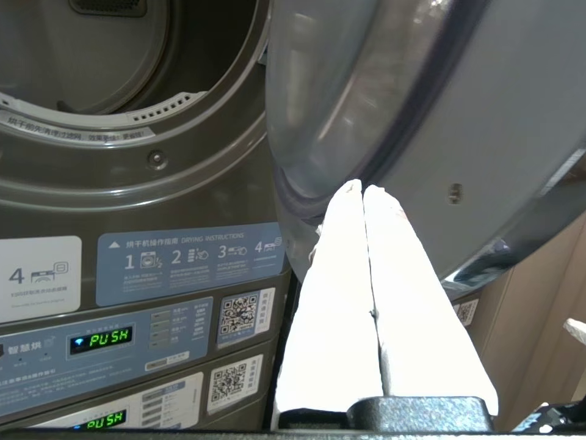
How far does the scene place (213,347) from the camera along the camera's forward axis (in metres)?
0.632

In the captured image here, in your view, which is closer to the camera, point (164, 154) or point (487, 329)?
point (164, 154)

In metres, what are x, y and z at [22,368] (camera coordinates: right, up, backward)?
(-0.301, -0.166, -0.469)

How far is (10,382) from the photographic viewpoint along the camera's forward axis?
1.533 feet

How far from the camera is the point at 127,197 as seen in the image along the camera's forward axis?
1.595 feet

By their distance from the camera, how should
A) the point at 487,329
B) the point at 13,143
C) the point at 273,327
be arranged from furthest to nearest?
the point at 487,329 → the point at 273,327 → the point at 13,143

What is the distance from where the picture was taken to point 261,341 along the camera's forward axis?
703 millimetres

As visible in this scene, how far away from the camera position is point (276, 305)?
2.278 feet

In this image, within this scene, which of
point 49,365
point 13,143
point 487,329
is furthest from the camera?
point 487,329

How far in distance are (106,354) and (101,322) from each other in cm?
4.8

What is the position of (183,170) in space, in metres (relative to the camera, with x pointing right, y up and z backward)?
(-0.139, 0.064, -0.526)

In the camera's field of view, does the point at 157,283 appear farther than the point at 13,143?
Yes

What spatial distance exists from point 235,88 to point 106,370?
40.4cm

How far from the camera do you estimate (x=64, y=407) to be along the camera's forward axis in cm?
51.8

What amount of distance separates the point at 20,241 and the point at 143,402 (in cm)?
29.1

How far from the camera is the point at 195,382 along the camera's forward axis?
63.2cm

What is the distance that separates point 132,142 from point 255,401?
51.3 cm

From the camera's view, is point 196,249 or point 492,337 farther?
point 492,337

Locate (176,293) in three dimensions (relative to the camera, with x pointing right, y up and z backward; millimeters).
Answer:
(-157, -100, -558)

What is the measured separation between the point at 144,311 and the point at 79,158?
0.672 ft

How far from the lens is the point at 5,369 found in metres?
0.460

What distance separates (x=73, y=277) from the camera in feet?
1.541

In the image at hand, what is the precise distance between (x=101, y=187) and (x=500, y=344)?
124.3 centimetres
